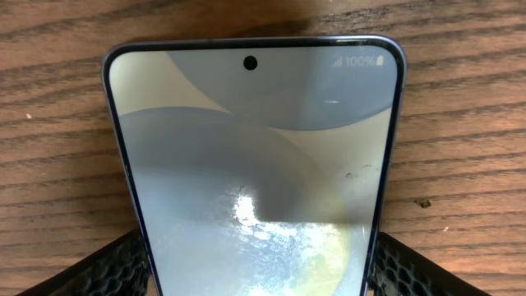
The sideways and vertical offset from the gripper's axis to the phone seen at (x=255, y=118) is 0.1 cm to the left and 4.8 cm up.
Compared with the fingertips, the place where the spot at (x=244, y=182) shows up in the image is higher.
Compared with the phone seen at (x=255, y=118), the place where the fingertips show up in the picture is lower.
